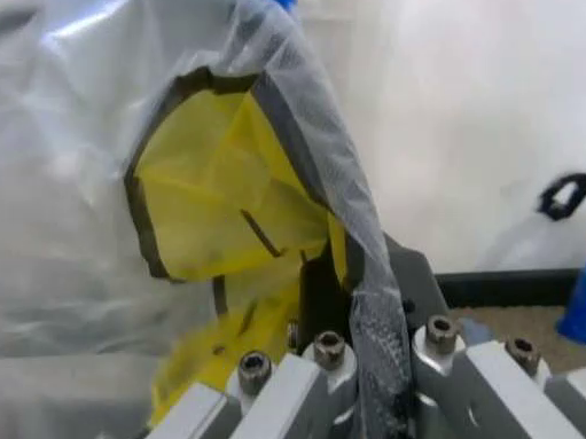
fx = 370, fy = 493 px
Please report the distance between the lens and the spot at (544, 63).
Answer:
about 33.1 centimeters
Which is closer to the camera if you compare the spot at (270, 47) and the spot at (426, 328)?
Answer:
the spot at (426, 328)
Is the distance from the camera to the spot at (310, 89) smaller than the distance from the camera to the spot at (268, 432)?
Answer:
no
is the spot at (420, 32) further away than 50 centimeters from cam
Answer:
no
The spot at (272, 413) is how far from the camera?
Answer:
about 7.0 centimeters
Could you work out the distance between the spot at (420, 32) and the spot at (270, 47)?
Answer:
about 25.1 centimeters
